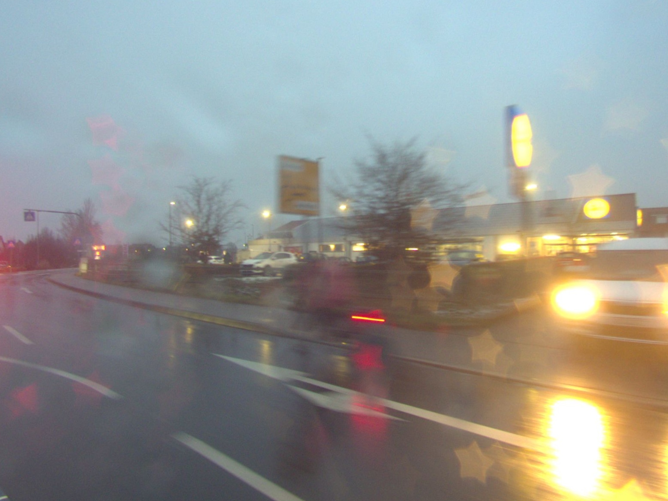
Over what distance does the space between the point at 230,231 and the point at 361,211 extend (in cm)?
1633

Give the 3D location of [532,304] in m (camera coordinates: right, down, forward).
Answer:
(5.06, 1.36, 11.36)

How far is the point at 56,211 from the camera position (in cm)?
3833

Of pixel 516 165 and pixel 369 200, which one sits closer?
pixel 516 165

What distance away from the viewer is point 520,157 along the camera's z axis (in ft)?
48.6

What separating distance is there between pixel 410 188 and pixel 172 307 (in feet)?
30.5

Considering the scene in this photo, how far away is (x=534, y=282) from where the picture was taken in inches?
456

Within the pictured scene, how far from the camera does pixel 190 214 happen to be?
96.7 ft

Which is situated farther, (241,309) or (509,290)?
(241,309)

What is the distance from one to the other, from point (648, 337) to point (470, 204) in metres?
12.1

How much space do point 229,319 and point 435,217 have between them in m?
10.2

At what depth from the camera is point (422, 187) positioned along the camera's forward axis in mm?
16151

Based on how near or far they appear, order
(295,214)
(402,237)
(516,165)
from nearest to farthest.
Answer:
(295,214)
(516,165)
(402,237)

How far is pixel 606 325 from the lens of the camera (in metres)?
6.43

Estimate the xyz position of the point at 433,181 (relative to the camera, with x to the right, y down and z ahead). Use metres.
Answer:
(3.62, -2.46, 16.00)

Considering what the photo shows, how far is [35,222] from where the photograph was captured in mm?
37401

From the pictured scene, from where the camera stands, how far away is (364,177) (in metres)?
17.8

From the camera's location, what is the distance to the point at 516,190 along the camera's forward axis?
582 inches

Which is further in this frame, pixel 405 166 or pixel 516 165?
pixel 405 166

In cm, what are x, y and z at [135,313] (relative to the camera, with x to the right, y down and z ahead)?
(-617, 189, 1288)

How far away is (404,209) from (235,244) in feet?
51.6

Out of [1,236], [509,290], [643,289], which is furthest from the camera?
[1,236]

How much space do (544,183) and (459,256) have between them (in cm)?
477
